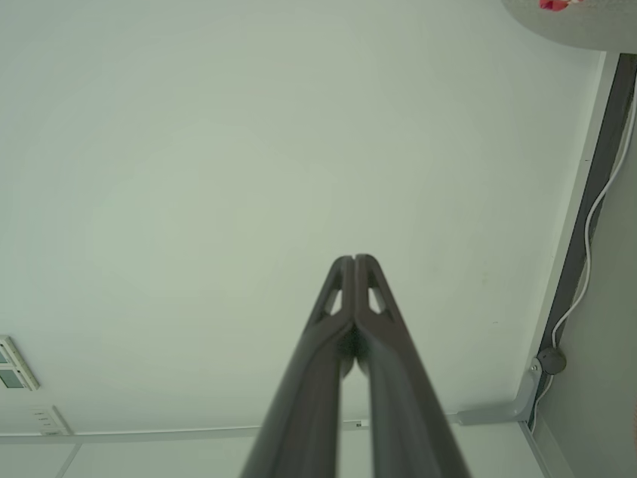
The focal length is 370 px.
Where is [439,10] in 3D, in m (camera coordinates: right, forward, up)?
(0.171, 0.509, 0.322)

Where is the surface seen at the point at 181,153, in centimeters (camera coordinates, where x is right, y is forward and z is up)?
(-21.9, 61.4, 13.7)

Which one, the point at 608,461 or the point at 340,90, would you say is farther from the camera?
the point at 608,461

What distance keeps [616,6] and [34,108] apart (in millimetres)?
724

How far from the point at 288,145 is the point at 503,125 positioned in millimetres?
348

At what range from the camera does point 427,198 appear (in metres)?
0.65

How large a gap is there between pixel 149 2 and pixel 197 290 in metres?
0.48

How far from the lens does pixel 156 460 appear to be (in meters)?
0.88

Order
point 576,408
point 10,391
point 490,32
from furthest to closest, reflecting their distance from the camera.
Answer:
point 10,391
point 576,408
point 490,32

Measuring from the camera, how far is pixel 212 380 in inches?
33.56

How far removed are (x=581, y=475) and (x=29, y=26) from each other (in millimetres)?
1243

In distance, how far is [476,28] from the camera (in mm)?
519

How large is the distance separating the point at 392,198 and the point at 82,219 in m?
0.54

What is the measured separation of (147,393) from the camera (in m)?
0.87

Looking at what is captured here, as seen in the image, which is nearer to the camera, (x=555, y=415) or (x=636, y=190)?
(x=636, y=190)

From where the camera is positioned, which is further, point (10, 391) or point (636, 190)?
point (10, 391)

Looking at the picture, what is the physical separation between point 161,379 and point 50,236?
0.38 meters

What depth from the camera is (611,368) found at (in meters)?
0.62

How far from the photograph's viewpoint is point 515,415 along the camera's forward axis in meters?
0.85

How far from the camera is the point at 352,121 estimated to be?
0.59 meters

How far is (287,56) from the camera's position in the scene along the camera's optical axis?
54.2 cm

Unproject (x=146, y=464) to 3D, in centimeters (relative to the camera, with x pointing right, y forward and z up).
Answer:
(-39.3, 87.0, -51.6)

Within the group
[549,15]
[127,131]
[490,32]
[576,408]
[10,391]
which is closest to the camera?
[549,15]
